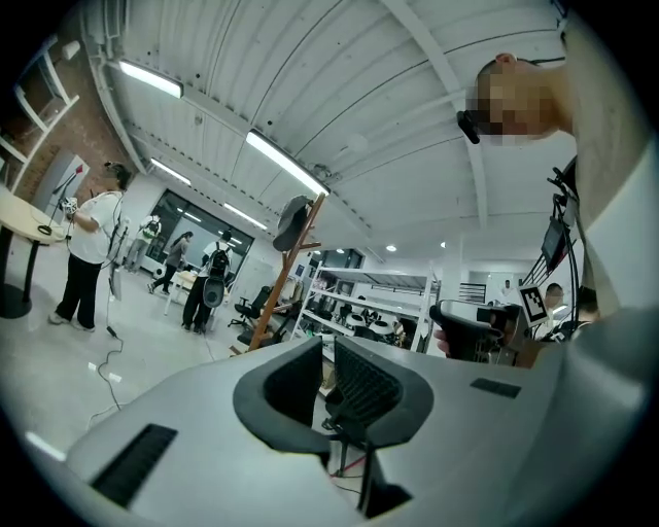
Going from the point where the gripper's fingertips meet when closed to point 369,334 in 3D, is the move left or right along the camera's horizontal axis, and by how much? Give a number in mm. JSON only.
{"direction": "right", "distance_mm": 425}

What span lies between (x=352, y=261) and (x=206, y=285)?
5.727 metres

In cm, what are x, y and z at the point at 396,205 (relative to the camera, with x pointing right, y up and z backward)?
(103.6, 85.9, -212.5)

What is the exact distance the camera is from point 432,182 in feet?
5.016

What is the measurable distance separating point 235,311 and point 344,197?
4.300 metres

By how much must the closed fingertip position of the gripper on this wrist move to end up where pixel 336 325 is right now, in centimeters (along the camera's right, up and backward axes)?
(12.1, -84.2, -201.7)

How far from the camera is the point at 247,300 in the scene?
3.586 meters

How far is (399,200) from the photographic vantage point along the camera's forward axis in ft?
6.621

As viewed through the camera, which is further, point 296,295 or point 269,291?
point 296,295

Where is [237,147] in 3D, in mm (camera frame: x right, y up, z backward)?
(-1401, 1807, -1907)

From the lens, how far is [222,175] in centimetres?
269.5

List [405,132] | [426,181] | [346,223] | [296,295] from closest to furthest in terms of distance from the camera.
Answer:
1. [405,132]
2. [426,181]
3. [346,223]
4. [296,295]

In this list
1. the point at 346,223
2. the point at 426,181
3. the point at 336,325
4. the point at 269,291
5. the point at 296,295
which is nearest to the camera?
the point at 426,181

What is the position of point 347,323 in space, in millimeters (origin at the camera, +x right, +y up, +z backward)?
(304, -908, -2227)

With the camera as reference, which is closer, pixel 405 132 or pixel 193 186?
pixel 405 132

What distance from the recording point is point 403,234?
8.808 feet

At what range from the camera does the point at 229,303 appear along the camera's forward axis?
168.63 inches

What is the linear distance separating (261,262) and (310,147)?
412.6 centimetres

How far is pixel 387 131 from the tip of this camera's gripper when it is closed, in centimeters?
182.7

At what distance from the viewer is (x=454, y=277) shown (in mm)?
1628

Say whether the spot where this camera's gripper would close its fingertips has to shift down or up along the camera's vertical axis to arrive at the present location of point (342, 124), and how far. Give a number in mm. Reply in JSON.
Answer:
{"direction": "up", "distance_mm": 1477}

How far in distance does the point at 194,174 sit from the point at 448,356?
4509 mm

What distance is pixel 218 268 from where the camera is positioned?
2.138m

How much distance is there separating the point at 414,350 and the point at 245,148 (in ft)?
10.988

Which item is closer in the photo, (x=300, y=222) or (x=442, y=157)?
(x=300, y=222)

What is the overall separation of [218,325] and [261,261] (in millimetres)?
2654

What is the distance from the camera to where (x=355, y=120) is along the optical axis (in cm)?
120.6
